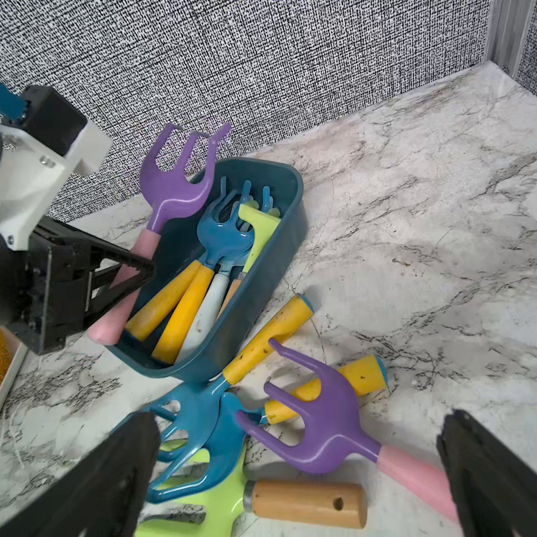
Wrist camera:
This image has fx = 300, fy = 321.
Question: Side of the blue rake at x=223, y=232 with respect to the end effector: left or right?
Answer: left

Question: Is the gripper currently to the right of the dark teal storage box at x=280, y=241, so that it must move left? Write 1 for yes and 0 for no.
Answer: 1

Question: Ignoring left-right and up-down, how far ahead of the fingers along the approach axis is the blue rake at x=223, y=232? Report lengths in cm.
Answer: 26.7

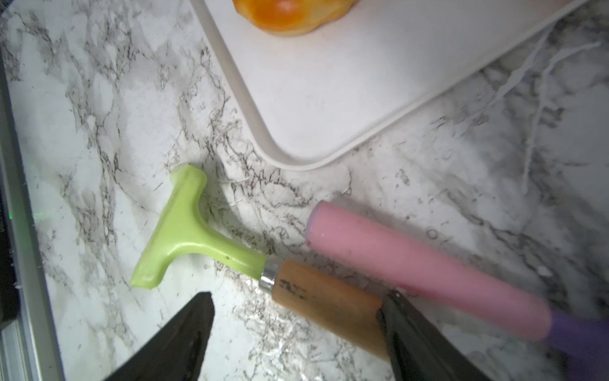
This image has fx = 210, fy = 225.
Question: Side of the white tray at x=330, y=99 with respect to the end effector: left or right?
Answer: right

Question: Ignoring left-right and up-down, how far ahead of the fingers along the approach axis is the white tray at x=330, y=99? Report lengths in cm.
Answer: 8.0

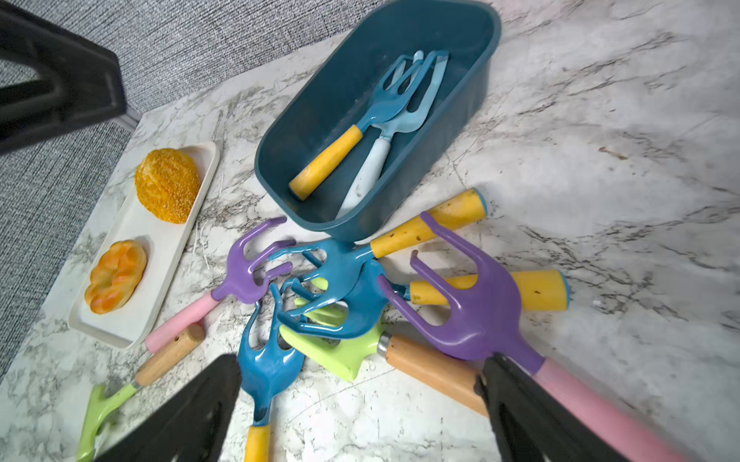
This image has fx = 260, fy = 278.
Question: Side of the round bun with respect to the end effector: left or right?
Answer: left

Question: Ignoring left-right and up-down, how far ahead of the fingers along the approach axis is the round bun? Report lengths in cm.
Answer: 30.0

